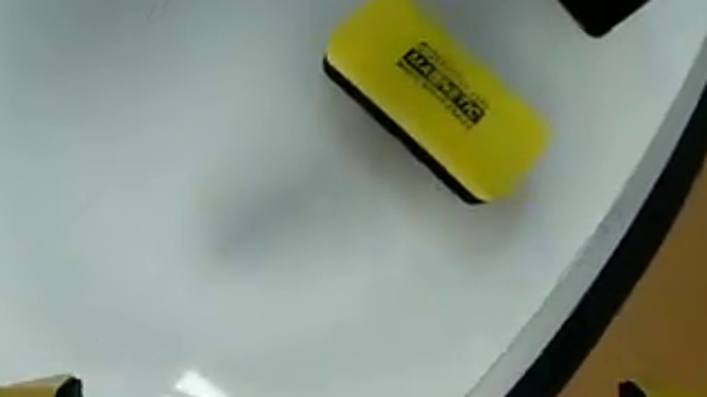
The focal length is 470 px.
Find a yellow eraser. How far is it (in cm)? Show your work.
Location: (425, 88)
Endpoints: (350, 17), (521, 175)
Size in pixels = √((521 − 350)² + (175 − 17)²) = 233 px
True size ≈ 10.8 cm
Distance = focal length × true size / size in pixels = 470 × 10.8 / 233 = 21.8 cm
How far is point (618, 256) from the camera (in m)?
0.24
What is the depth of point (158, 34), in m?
0.23
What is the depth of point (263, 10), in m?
0.23
